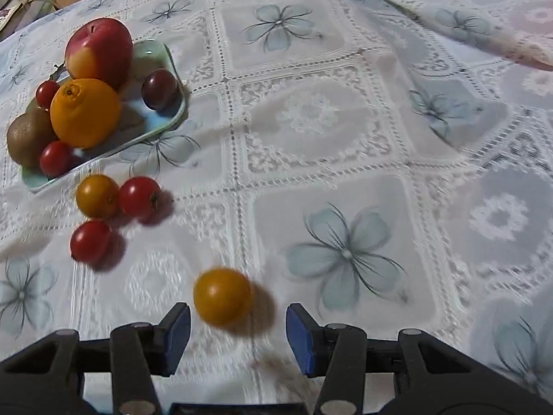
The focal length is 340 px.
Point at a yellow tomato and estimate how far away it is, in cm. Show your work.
Position in the image: (222, 296)
Endpoints: (192, 291), (253, 304)
Size in the image = √((253 - 192)² + (304 - 291)²) = 62 px
Actual size ≈ 3.7 cm
Distance from the camera = focal length × actual size / size in the image = 340 × 3.7 / 62 = 20.3 cm
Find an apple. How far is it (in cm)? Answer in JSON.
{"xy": [99, 50], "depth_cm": 28.0}
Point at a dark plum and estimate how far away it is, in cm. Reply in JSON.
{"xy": [160, 89], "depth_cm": 29.2}
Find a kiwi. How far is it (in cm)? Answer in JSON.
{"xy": [27, 138], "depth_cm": 28.4}
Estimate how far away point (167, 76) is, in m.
0.291
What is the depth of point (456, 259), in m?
0.210
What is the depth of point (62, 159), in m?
0.290
